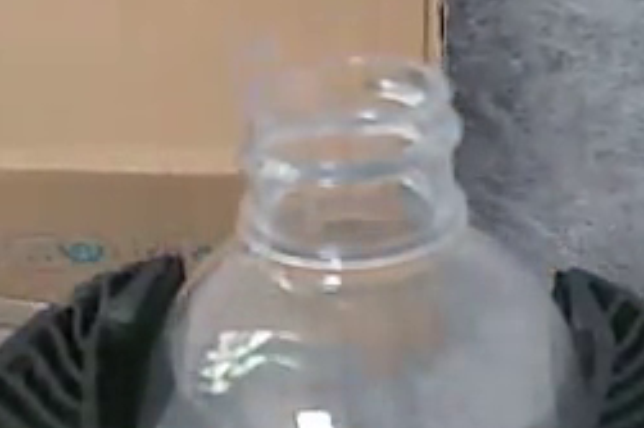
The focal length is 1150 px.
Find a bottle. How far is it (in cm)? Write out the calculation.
Location: (357, 426)
Edges: (152, 365), (573, 365)
Apparent span = 573 - 152 = 421 px
Actual span ~ 4.1 cm
Depth = focal length * actual span / apparent span = 1150 * 4.1 / 421 = 11.2 cm
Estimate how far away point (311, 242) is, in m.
0.114
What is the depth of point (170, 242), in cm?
21.0
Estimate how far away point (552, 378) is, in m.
0.110
